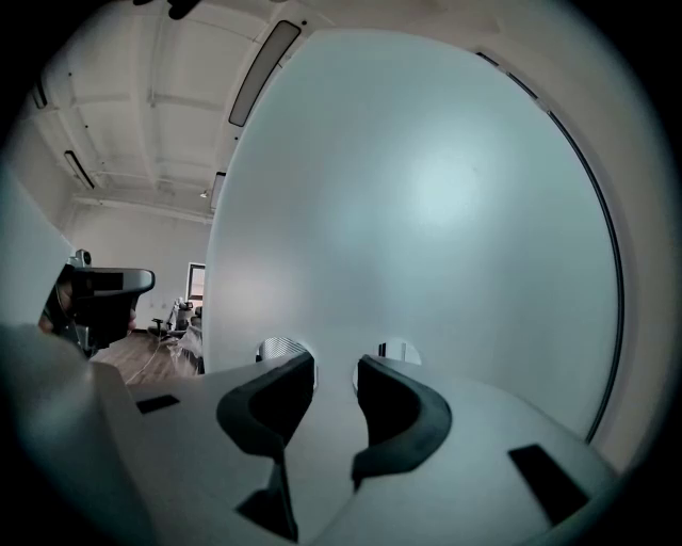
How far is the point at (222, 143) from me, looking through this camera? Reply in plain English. From the lens, the point at (222, 143) is about 7 feet away.
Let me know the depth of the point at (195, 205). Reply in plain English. The estimated depth of the point at (195, 205) from the camera is 10 feet.
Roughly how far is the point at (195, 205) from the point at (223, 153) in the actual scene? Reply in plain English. The distance from the point at (195, 205) to the point at (223, 153) is 6 feet.
